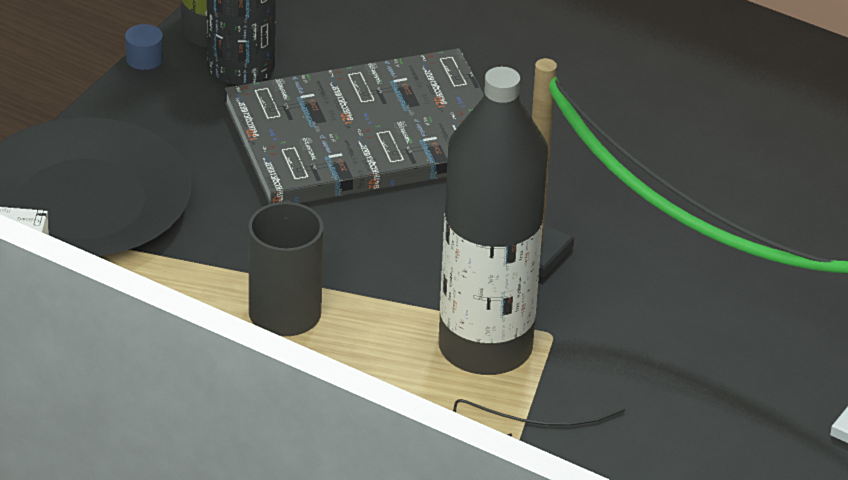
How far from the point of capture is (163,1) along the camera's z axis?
488.1 cm

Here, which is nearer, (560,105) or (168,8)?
(560,105)

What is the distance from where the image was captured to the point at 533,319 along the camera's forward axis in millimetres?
3068

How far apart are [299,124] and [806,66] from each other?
1.754 feet

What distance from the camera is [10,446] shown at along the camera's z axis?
8.127ft

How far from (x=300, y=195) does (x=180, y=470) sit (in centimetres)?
88.7

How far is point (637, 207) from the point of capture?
3.26 m

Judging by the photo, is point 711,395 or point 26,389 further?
point 711,395

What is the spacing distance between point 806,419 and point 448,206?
1.257ft

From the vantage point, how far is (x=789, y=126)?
3368mm

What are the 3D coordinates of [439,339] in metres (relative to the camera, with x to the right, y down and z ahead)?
(0.014, 0.092, 3.094)

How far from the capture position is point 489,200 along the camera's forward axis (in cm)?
293.8

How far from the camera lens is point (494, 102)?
9.531 feet

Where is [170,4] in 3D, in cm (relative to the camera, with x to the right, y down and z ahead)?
(-36.8, -34.1, 487.6)

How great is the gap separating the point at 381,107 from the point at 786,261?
508 mm

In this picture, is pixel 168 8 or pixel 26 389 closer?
pixel 26 389

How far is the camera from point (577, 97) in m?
3.39
